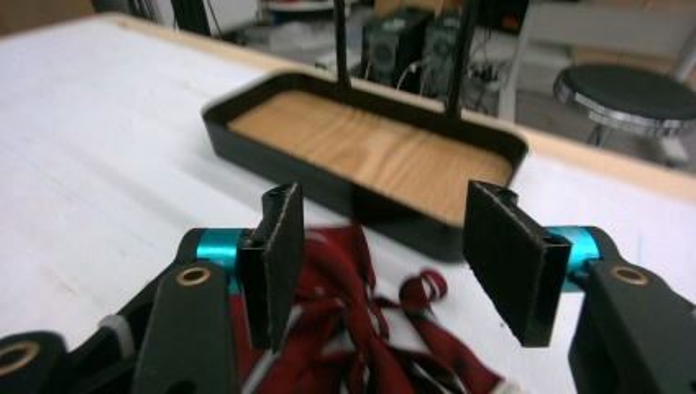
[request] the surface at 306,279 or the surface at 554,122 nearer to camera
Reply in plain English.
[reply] Of the surface at 306,279 and the surface at 554,122, the camera is closer to the surface at 306,279.
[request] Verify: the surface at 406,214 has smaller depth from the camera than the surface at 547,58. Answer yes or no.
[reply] Yes
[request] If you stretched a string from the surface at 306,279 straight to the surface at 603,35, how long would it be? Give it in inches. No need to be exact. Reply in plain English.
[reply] The Euclidean distance from the surface at 306,279 to the surface at 603,35 measures 70 inches.
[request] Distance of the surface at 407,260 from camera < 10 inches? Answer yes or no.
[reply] Yes
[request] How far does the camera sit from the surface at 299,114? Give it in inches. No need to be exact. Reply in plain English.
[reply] From where the picture was taken, the surface at 299,114 is about 11 inches away.
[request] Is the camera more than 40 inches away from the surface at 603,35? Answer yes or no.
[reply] Yes
